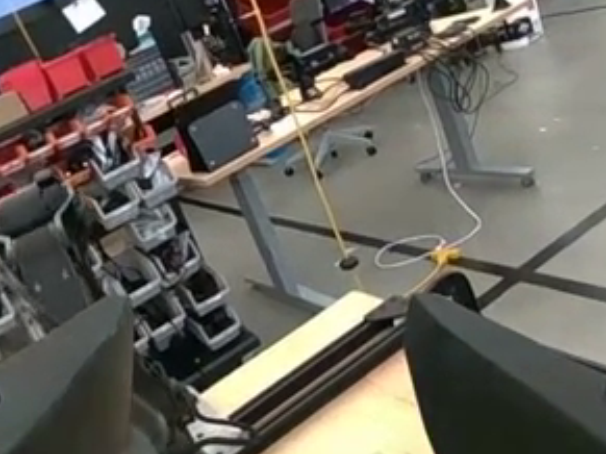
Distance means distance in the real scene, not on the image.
The direct distance between the point at <178, 153> and the point at <365, 234> works out to 1.16m.
Of the two, the point at <480, 78> and the point at <373, 26>, the farther is the point at <480, 78>.
The distance from the camera to the point at <365, 234> is 3.38m.
Straight-line distance, the point at <294, 169> to the point at <480, 78>: 1.42m.
The distance between the lens and the point at <294, 169> is 4.63m.
The point at <178, 153> lies at roughly 2.59m from the camera.
The point at <392, 63> lies at roughly 2.84m from the camera.
